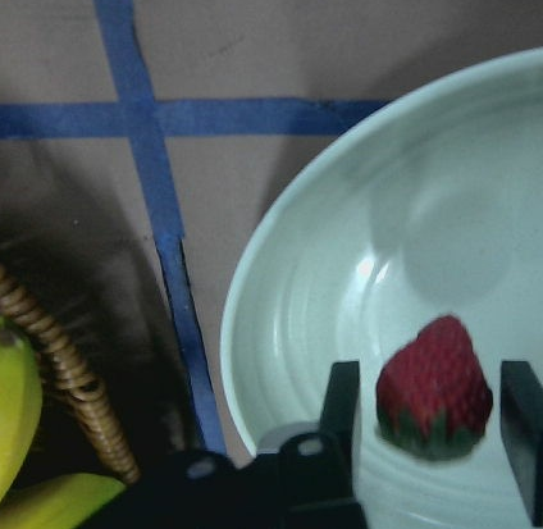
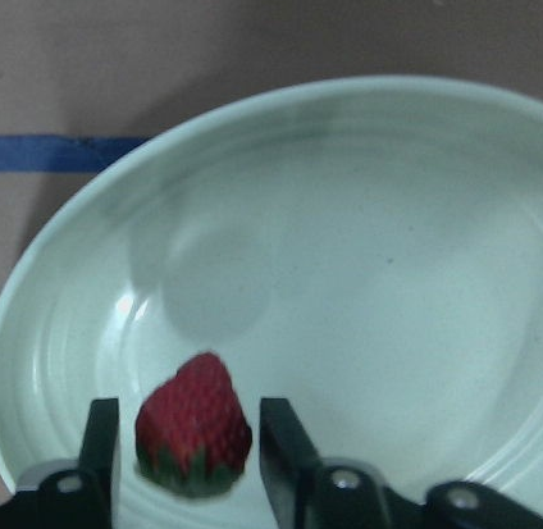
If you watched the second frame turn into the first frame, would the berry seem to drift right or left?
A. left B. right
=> B
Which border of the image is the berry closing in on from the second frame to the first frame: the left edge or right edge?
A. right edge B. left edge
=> A
